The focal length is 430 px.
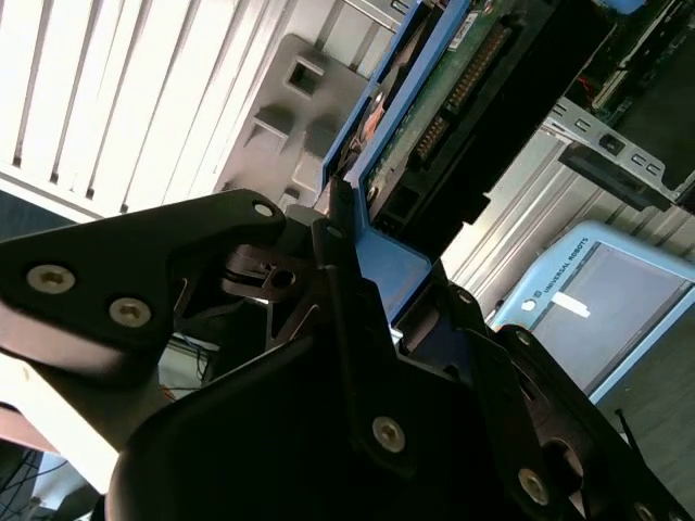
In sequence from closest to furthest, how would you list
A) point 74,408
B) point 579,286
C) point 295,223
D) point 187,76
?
point 74,408 → point 295,223 → point 187,76 → point 579,286

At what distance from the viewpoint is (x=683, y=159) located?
332 millimetres

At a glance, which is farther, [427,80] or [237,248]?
[427,80]

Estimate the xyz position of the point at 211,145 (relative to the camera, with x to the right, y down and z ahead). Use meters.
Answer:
(-0.146, -0.121, 0.464)

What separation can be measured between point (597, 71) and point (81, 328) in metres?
0.440

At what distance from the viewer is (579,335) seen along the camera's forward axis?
56.3cm

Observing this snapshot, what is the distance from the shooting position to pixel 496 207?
50.4 cm

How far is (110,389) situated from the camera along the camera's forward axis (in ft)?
0.217

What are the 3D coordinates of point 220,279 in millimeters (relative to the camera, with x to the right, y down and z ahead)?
(-30, 5, 104)

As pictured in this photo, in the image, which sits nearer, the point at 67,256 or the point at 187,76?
the point at 67,256

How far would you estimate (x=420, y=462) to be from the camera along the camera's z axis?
6.4cm

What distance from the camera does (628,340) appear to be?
1.890ft

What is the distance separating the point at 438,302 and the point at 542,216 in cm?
44.1

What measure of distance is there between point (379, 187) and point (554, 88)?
58mm

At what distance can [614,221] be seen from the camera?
518 mm

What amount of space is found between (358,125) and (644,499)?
0.182m

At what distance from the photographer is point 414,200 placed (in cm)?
13.2
